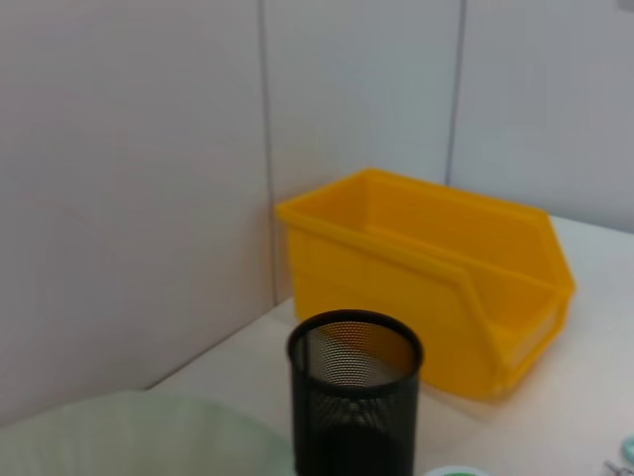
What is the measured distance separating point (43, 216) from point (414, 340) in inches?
9.58

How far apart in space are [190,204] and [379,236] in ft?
0.708

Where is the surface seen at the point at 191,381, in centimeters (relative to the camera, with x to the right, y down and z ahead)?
(-9.8, 11.6, 50.1)

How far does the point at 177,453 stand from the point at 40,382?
4.19 inches

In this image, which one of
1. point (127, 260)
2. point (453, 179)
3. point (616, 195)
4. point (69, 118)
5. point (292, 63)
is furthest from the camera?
point (453, 179)

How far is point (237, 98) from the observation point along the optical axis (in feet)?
1.602

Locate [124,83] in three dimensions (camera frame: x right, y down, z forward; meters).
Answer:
(-0.123, -0.104, 0.402)

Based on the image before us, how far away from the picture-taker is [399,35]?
26.49 inches

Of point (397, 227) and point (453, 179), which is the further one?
point (453, 179)

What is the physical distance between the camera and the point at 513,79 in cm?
77.9

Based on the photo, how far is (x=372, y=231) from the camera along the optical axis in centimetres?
61.9

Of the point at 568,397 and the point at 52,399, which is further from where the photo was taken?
the point at 568,397

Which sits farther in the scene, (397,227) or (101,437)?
(397,227)

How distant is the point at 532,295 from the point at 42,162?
39.5cm

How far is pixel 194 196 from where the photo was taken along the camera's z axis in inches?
18.82

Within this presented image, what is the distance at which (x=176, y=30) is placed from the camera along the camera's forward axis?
1.393ft

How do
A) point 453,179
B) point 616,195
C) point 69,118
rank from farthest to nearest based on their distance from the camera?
point 453,179, point 616,195, point 69,118

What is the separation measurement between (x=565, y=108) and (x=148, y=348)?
22.86 inches

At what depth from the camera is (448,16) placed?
76.3 centimetres

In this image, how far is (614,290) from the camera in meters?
0.622

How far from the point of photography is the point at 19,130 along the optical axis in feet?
1.164

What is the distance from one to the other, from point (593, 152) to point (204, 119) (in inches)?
20.53

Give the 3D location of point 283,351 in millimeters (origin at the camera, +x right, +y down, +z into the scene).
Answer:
(-24, 98, 535)
